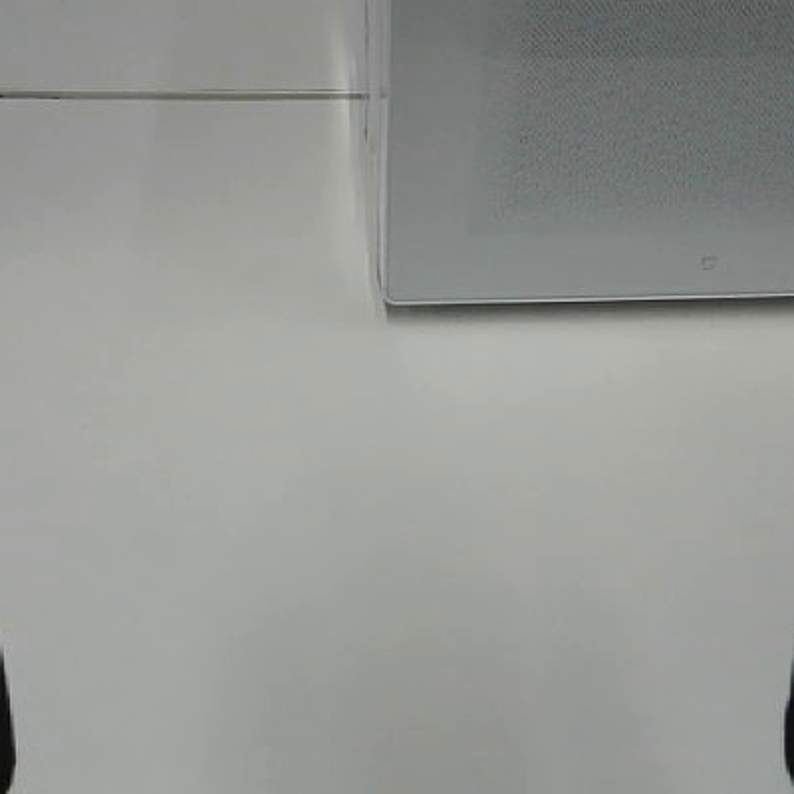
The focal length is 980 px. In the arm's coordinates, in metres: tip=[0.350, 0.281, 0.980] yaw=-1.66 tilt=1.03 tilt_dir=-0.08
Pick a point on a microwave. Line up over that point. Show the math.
Microwave: pixel (705, 141)
Going straight down, the gripper lands: below the image
Offset right in the image: about 0.141 m
Offset up in the image: about 0.340 m
Image right, in the arm's axes = (cos(yaw), sin(yaw)) = (cos(-1.66), sin(-1.66)) = (-0.089, -0.996)
Image up, in the arm's axes = (-sin(yaw), cos(yaw)) = (0.996, -0.089)
Move = offset right * image right + offset up * image up = 0.141 * (-0.089, -0.996) + 0.340 * (0.996, -0.089) = (0.326, -0.171) m
Target = tip + move = (0.350, 0.281) + (0.326, -0.171) = (0.676, 0.110) m
Distance to move = sqrt(0.326^2 + (-0.171)^2) = 0.368 m
Lined up before moving (within 0.02 m)? 0.368 >= 0.02, so no
